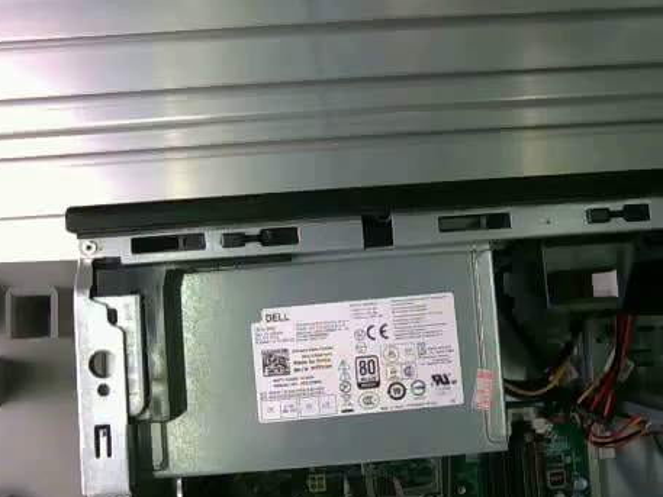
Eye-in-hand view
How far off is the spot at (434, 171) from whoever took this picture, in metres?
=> 0.384
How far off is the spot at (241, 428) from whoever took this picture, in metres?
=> 0.210
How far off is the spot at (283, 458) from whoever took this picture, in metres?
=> 0.209
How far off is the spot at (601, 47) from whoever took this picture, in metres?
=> 0.395
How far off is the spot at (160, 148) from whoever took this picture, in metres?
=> 0.383
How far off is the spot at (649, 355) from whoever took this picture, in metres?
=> 0.355
